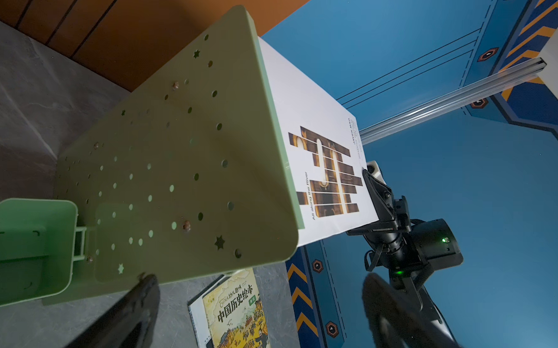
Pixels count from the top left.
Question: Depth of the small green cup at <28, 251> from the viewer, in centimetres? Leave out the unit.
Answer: 24.6

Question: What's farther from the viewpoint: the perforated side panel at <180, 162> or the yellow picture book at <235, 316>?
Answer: yellow picture book

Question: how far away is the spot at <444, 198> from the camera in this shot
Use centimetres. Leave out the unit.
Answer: 73.4

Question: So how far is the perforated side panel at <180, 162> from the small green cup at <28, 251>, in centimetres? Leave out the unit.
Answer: 25.6

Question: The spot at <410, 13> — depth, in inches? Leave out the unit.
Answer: 18.1

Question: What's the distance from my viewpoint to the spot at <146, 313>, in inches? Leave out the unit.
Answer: 3.1

